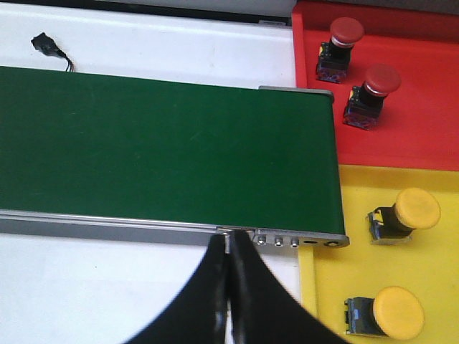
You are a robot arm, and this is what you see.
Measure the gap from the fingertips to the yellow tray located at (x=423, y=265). It's 31.9 centimeters.
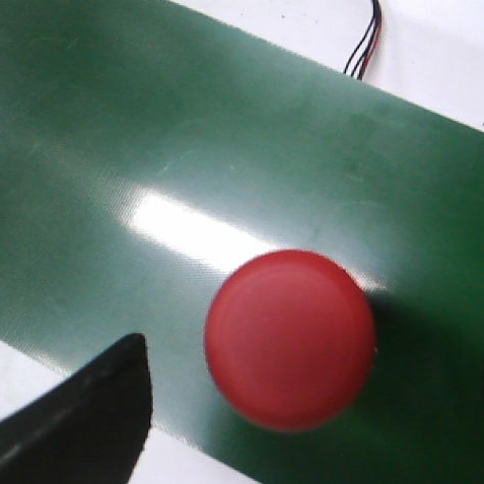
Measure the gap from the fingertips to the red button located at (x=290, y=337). It's 1.6 centimeters.
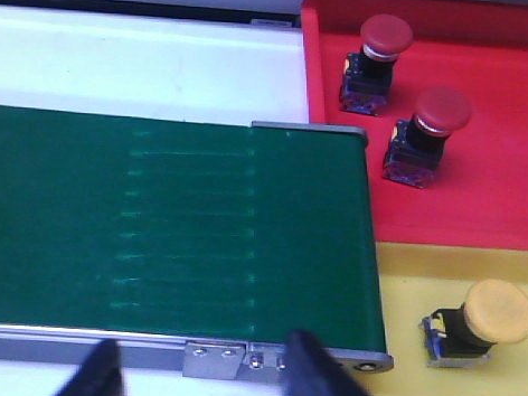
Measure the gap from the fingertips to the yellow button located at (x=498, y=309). It's 25.2 centimeters.
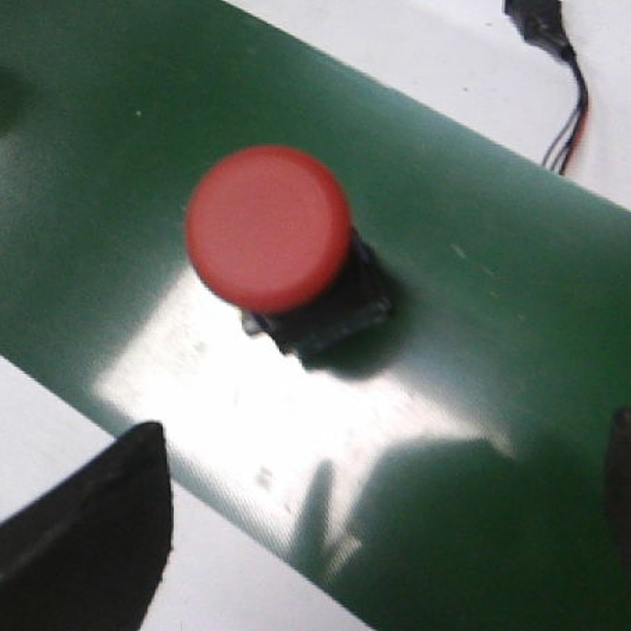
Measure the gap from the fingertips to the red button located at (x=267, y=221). It's 5.8 centimeters.
